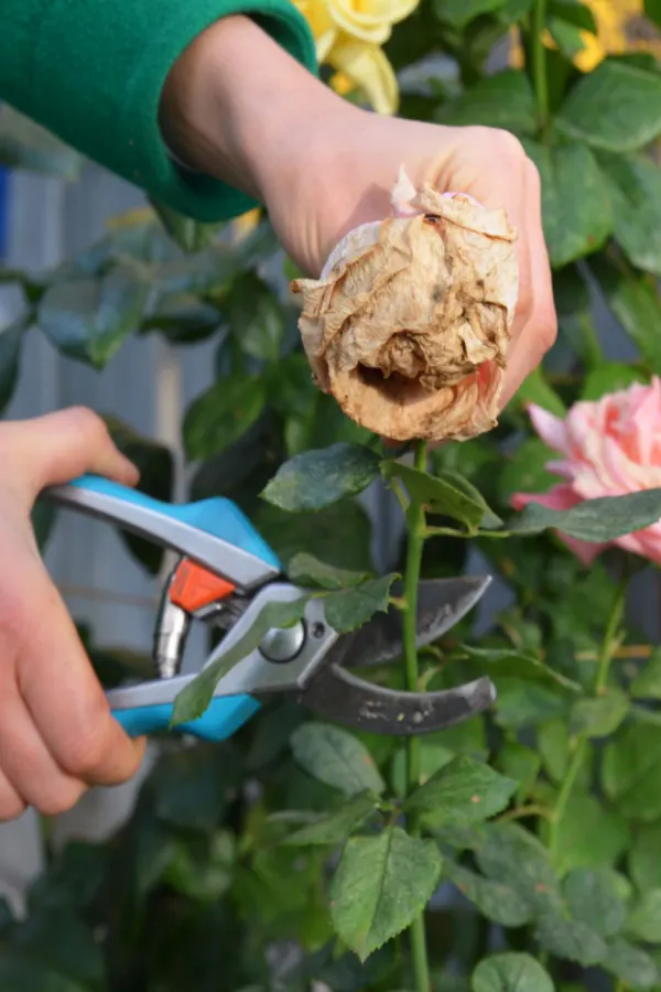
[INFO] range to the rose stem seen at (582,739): 67.7 cm
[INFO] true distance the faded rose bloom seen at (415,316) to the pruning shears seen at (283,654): 18.1 cm
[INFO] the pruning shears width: 6.8 cm
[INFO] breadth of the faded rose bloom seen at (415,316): 7.1 cm
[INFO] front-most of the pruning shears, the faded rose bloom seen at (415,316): The faded rose bloom
